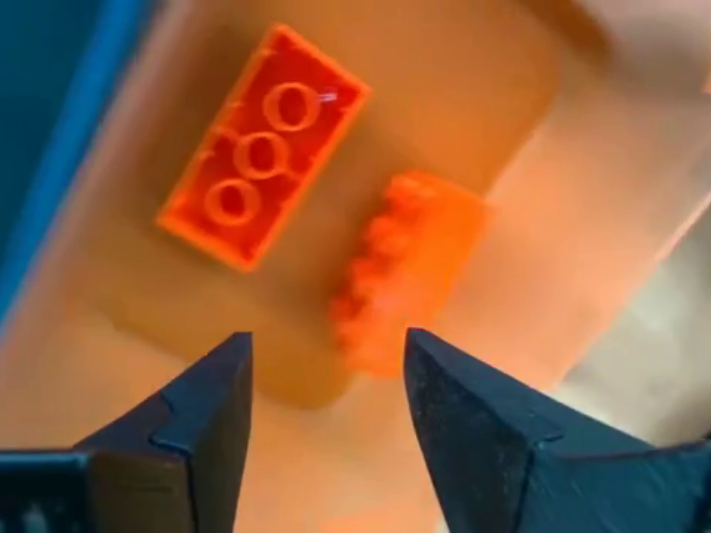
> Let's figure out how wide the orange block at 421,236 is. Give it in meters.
0.034
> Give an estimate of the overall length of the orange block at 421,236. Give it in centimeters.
7.0
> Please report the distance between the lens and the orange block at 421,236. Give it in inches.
6.2
